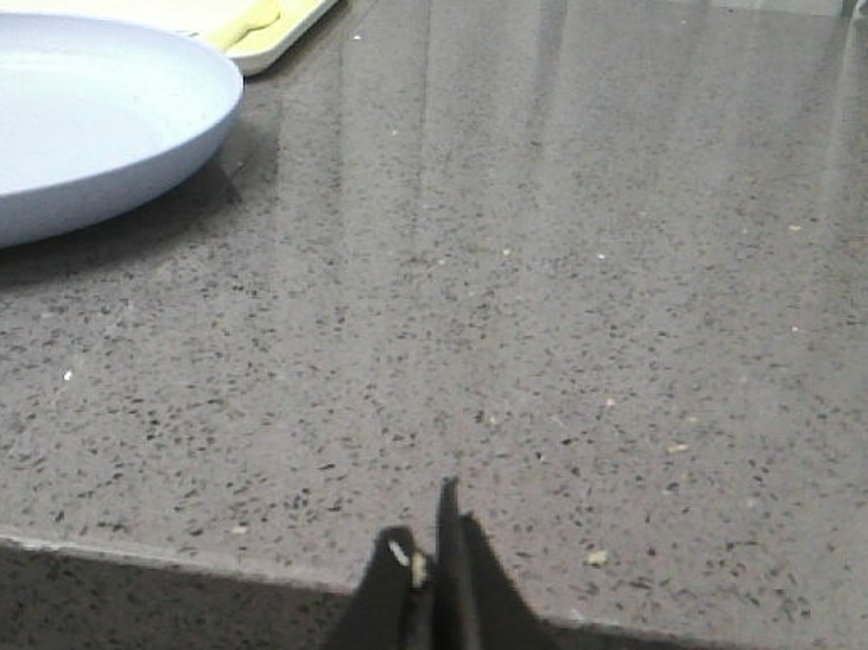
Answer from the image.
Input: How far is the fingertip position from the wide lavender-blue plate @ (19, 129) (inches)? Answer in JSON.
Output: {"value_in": 12.8}
